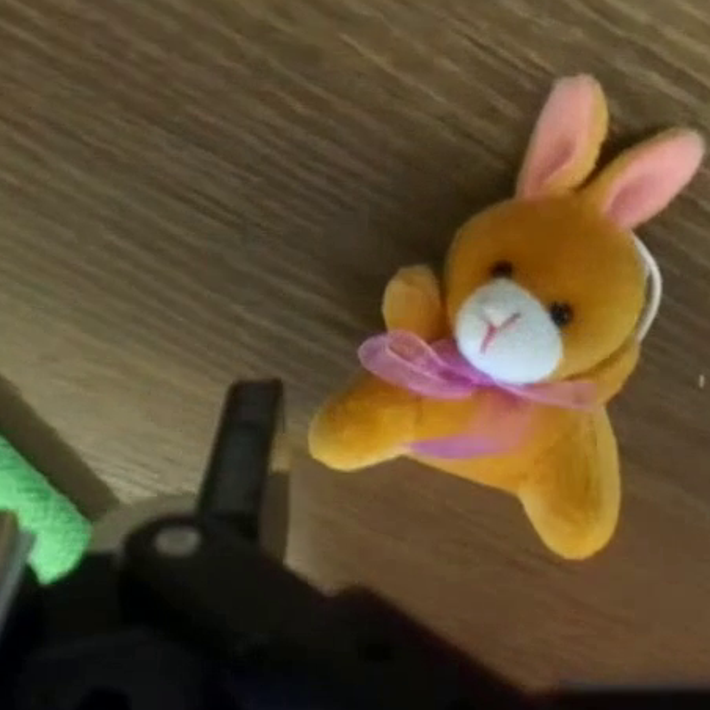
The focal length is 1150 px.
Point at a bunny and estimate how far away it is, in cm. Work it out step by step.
Position in the image: (528, 327)
Opposite edges: (463, 476), (606, 105)
Apparent size = sqrt((606 - 463)^2 + (476 - 105)^2) = 398 px
Real size ≈ 7.4 cm
Distance = focal length * real size / apparent size = 1150 * 7.4 / 398 = 21.4 cm
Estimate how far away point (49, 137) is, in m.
0.215
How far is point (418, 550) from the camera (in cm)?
26.2
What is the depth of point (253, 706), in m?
0.094
